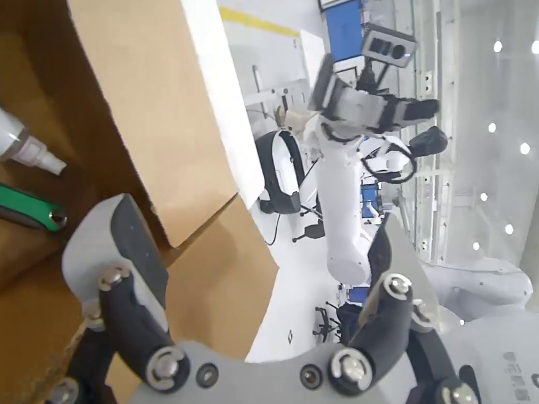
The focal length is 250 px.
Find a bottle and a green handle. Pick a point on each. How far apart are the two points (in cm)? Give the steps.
Bottle: at (12, 136), depth: about 19.7 cm
Green handle: at (8, 203), depth: about 20.1 cm
Difference in the image plane: about 5.7 cm
Depth difference = 20.1 - 19.7 = 0.4 cm
Straight-line distance = sqrt(difference in the image plane^2 + depth difference^2) = sqrt(5.7^2 + 0.4^2) = 5.7 cm
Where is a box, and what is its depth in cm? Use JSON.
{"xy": [125, 91], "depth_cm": 17.3}
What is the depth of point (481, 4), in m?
4.16
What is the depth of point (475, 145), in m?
5.10
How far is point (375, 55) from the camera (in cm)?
31.7
